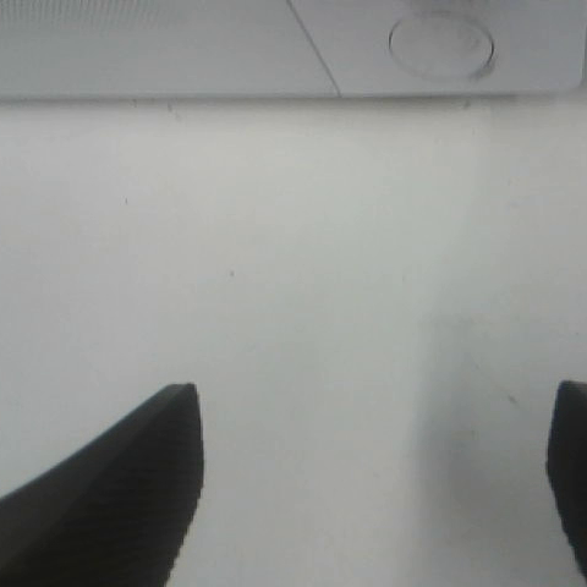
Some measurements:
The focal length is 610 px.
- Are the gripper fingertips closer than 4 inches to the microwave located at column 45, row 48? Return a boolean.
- False
